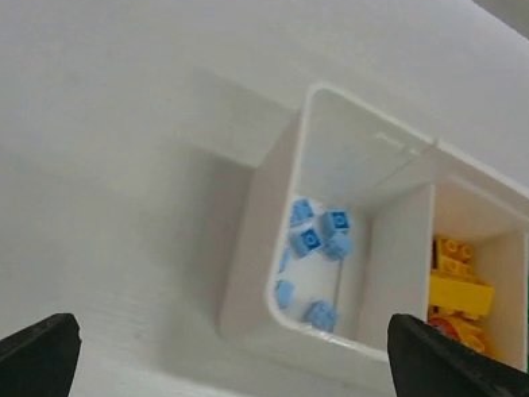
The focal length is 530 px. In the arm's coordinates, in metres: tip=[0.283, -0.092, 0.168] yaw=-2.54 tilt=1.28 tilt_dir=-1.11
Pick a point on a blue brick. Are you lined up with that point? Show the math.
Blue brick: at (304, 241)
Where the gripper would land if it went straight down: (123, 393)
Gap right in the image ≈ 0.110 m
Gap up in the image ≈ 0.105 m
Image right, in the arm's axes = (cos(yaw), sin(yaw)) = (cos(-2.54), sin(-2.54)) = (-0.824, -0.566)
Image up, in the arm's axes = (-sin(yaw), cos(yaw)) = (0.566, -0.824)
Move = gap right * image right + gap up * image up = 0.110 * (-0.824, -0.566) + 0.105 * (0.566, -0.824) = (-0.031, -0.149) m
Target = tip + move = (0.283, -0.092) + (-0.031, -0.149) = (0.252, -0.241) m
Distance to move = sqrt((-0.031)^2 + (-0.149)^2) = 0.152 m
Lined up (within 0.02 m)? 0.152 >= 0.02, so no
